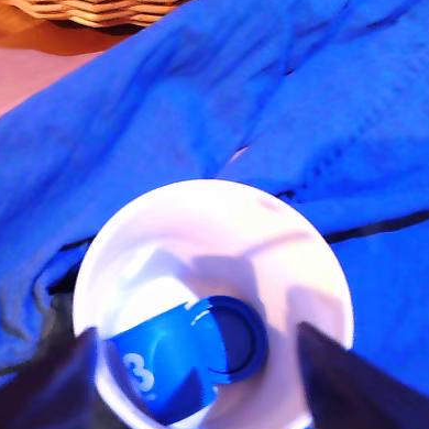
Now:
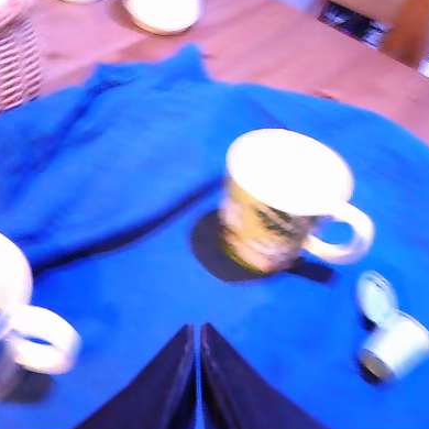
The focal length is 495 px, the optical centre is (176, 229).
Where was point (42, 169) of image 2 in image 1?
[298, 73]
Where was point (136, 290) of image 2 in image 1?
[425, 301]
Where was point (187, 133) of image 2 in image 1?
out of view
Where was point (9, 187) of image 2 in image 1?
[253, 96]
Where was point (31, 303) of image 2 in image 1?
hidden
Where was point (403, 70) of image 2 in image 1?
out of view
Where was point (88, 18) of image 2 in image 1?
out of view
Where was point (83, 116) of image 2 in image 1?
out of view
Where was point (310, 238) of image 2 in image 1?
out of view
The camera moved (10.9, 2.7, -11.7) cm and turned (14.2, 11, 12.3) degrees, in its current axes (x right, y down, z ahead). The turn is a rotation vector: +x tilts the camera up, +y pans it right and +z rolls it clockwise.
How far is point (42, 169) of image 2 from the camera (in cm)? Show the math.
Same point in image 1: (298, 73)
Lens distortion: small
Without the rotation = (298, 73) rotated by (-14.2, -11, -12.3) degrees = (177, 191)
Shift in x = 177 − 42 = 135 px
Pixels from centre = 177 − 176 = 1 px
Depth = (focal length × move right − pixels from centre × move ahead) ÷ shift = (495 × 10.9 − 1 × (-11.7)) ÷ 135 = (5395.5 − (-11.7)) ÷ 135 = 5407.2 ÷ 135 = 40.1 cm
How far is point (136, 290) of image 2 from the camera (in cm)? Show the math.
Same point in image 1: (425, 301)
Lens distortion: small
Without the rotation = (425, 301) rotated by (-14.2, -11, -12.3) degrees = (347, 377)
Shift in x = 347 − 136 = 211 px
Pixels from centre = 347 − 176 = 171 px
Depth = (focal length × move right − pixels from centre × move ahead) ÷ shift = (495 × 10.9 − 171 × (-11.7)) ÷ 211 = (5395.5 − (-2000.7)) ÷ 211 = 7396.2 ÷ 211 = 35.1 cm
